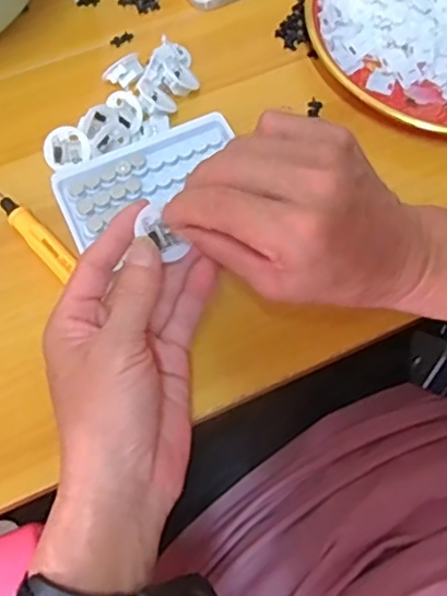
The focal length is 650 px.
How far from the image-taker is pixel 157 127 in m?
0.45

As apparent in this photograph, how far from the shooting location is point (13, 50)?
48.2 cm

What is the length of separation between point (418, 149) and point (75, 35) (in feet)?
0.92

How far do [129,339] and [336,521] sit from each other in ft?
0.48

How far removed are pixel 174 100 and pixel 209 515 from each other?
28.3cm

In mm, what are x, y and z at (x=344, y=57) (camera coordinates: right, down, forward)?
(94, -187, 489)

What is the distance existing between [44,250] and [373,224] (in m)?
0.21

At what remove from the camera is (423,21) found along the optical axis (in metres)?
0.49

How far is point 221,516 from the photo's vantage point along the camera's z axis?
42.3cm

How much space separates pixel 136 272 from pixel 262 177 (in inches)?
3.29

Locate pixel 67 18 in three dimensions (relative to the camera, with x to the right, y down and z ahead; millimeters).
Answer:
(-128, -229, 499)

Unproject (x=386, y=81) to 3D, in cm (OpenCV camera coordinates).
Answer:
(12.4, -16.5, 48.4)

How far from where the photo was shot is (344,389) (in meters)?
0.44

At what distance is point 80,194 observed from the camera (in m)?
0.43

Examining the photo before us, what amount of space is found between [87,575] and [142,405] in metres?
0.07

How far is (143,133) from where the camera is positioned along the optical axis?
453mm

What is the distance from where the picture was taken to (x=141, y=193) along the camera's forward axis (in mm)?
434

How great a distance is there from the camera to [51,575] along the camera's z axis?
306 millimetres
